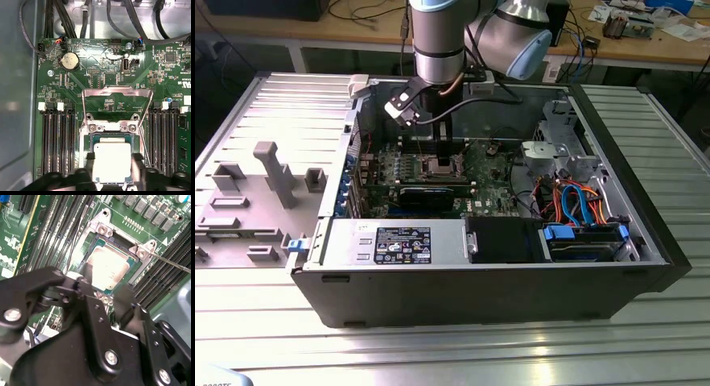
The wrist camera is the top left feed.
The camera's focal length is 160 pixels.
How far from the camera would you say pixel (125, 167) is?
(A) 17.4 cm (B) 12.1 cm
(A) 17.4 cm
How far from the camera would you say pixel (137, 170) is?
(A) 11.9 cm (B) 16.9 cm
(A) 11.9 cm
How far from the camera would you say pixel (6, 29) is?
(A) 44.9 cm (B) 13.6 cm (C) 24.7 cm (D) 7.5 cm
(B) 13.6 cm
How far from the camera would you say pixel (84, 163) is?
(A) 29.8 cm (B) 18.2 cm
(B) 18.2 cm
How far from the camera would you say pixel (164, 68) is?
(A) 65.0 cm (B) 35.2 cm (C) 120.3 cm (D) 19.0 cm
(D) 19.0 cm
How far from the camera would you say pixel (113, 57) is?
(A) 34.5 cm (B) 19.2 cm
(B) 19.2 cm
